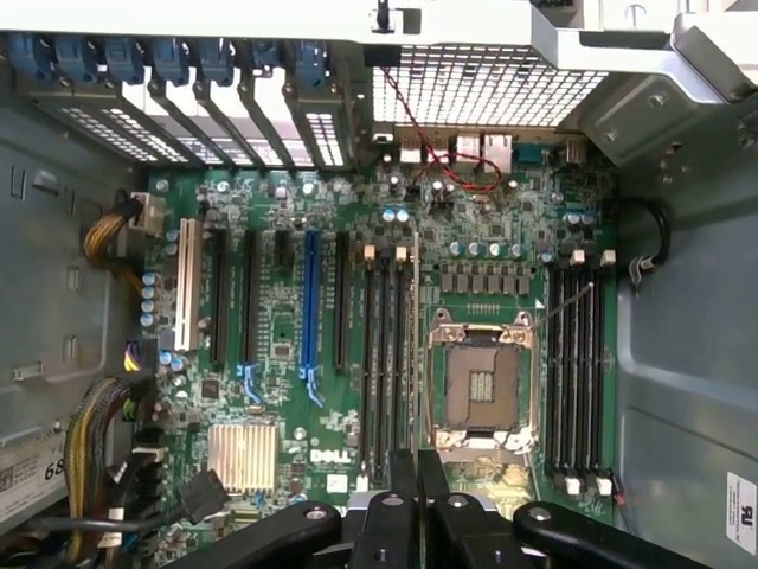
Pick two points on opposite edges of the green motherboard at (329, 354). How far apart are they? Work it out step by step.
Real size ≈ 30.5 cm
Opposite edges: (161, 367), (614, 333)
Size in pixels = sqrt((614 - 161)^2 + (367 - 333)^2) = 454 px
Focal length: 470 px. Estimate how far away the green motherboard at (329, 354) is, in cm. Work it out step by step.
Distance = focal length * real size / size in pixels = 470 * 30.5 / 454 = 31.6 cm
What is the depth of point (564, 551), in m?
0.092
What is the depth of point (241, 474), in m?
0.306
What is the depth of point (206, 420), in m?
0.314
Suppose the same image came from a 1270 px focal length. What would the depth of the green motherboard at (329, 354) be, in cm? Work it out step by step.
Distance = focal length * real size / size in pixels = 1270 * 30.5 / 454 = 85.3 cm
